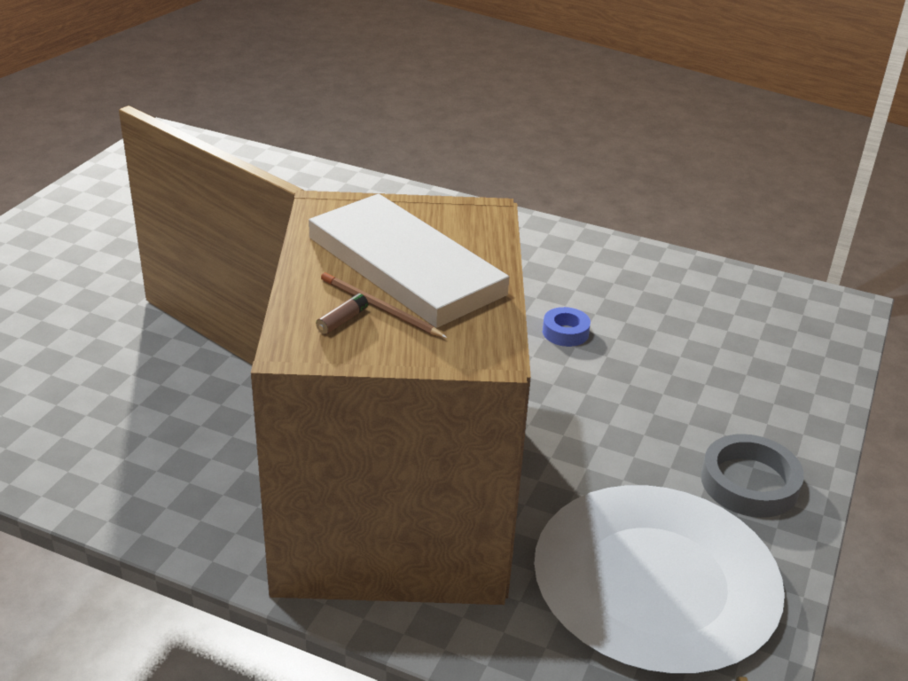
the battery near (341, 314) distance to camera ... 0.93 m
the spot at (847, 540) distance to camera ... 2.31 m
the plate near (659, 579) distance to camera ... 1.06 m
the spot at (424, 583) distance to camera ... 1.02 m
